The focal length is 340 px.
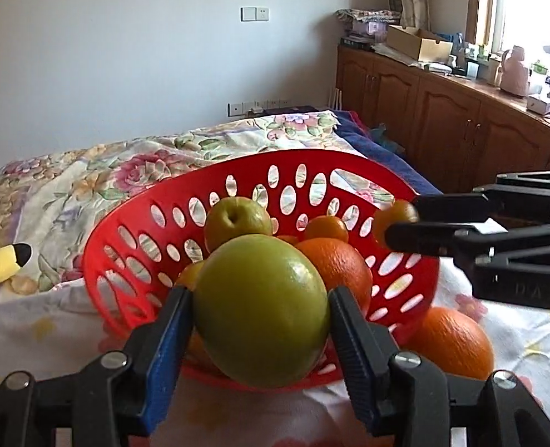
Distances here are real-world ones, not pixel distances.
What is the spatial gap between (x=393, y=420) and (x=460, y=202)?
0.538 ft

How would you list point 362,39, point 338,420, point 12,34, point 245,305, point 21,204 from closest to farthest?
point 245,305
point 338,420
point 21,204
point 12,34
point 362,39

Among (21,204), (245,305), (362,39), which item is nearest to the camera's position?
(245,305)

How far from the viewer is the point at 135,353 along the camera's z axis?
84mm

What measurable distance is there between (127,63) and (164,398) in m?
1.979

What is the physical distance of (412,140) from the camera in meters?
1.683

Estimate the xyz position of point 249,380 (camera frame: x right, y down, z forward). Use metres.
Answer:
(-0.008, 0.052, 0.105)

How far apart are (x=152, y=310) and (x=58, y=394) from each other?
169 mm

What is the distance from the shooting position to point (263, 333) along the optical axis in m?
0.100

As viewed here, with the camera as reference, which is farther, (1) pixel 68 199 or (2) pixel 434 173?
(2) pixel 434 173

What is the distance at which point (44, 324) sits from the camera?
25.1cm

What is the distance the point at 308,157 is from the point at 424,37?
177.8cm

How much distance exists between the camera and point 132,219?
0.255 m

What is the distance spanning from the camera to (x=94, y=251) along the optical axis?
199 mm

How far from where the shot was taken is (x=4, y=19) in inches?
45.08

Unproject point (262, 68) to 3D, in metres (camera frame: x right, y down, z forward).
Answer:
(-0.071, -0.952, 1.959)

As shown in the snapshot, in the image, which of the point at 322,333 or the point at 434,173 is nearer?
the point at 322,333

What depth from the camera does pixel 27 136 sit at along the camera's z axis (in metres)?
1.600

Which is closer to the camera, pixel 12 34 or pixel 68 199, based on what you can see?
pixel 68 199

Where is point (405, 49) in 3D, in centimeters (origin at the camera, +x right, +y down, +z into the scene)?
(70.4, -90.8, 155.2)

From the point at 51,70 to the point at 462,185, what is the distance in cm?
223.0

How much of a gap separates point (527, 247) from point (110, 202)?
0.963 m

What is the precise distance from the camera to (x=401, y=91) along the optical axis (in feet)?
5.423
